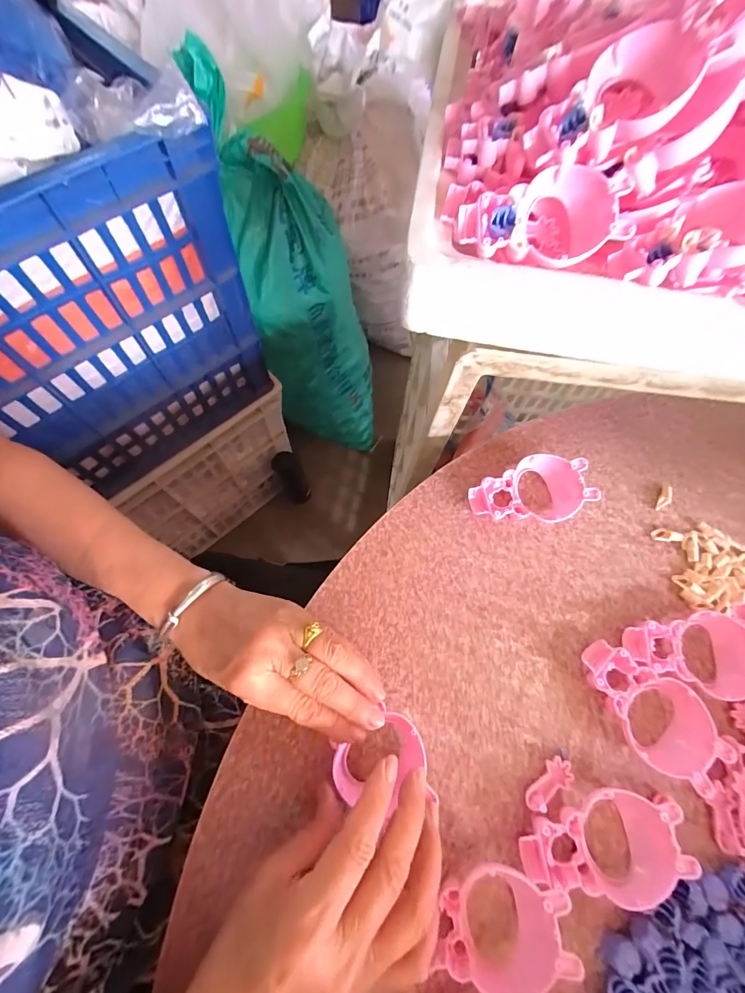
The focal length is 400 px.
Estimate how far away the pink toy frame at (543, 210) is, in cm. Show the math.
Opposite edges: (455, 247), (610, 185)
Actual span ≈ 10.6 cm
Span in pixels = √((610 − 455)² + (247 − 185)²) = 167 px
Distance = focal length × actual span / span in pixels = 400 × 10.6 / 167 = 25.4 cm
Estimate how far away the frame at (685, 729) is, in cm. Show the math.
Opposite edges: (603, 641), (691, 782)
Actual span ≈ 12.2 cm
Span in pixels = √((691 − 603)² + (782 − 641)²) = 166 px
Distance = focal length × actual span / span in pixels = 400 × 12.2 / 166 = 29.4 cm
